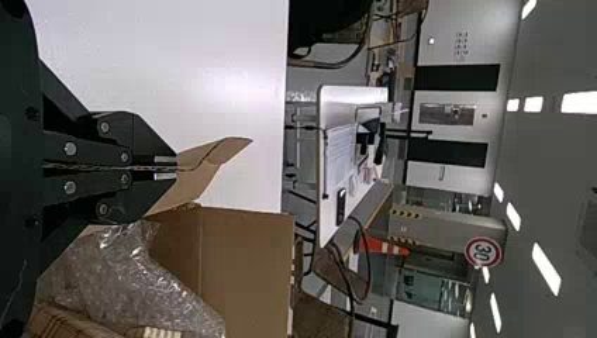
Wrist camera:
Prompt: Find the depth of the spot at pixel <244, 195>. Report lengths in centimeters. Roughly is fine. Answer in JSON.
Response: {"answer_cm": 47}

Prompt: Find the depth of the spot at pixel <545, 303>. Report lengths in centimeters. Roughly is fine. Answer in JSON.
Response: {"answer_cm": 431}

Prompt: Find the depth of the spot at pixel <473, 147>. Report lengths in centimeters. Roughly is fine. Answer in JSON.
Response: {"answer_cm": 873}

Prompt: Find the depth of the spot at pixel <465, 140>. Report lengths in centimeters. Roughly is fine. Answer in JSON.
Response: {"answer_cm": 879}

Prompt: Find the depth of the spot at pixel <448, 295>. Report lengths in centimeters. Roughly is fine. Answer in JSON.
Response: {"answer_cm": 906}

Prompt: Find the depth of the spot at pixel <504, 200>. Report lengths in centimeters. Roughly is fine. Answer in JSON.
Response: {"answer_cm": 729}

